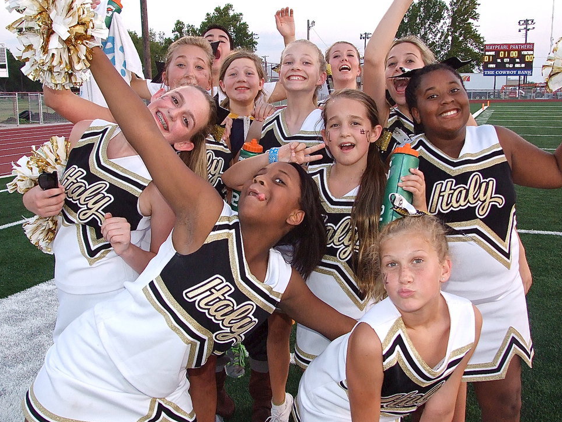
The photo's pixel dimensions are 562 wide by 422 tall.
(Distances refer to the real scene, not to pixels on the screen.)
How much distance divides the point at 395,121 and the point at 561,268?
3020 millimetres

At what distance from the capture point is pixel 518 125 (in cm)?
1847

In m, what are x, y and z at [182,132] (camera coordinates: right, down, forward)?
(-0.39, -0.31, 2.06)

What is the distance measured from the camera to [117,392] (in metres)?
1.62

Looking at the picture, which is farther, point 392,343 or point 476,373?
point 476,373

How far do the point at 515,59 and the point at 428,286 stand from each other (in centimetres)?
4723

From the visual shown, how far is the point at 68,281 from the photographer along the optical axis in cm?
197

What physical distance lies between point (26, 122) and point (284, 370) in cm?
2369

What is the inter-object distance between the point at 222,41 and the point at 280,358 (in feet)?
8.36

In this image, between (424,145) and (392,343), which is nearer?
(392,343)

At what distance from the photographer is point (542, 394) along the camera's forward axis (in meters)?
2.76

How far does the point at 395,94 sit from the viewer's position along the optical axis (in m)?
2.62

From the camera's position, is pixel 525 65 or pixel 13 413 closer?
pixel 13 413

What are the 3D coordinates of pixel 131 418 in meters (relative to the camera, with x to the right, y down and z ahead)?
(-0.46, 0.63, 1.62)

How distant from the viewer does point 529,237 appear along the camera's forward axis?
548cm

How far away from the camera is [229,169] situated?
2.33m

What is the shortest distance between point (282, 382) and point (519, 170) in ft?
4.61

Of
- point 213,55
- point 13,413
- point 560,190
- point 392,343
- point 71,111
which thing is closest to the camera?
point 392,343

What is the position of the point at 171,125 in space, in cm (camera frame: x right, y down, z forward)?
(-42, -33, 202)

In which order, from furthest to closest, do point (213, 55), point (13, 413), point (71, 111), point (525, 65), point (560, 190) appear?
point (525, 65) → point (560, 190) → point (213, 55) → point (13, 413) → point (71, 111)

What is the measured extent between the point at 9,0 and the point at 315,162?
1421 mm

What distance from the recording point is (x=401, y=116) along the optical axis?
2458mm

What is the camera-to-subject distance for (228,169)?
93.7 inches
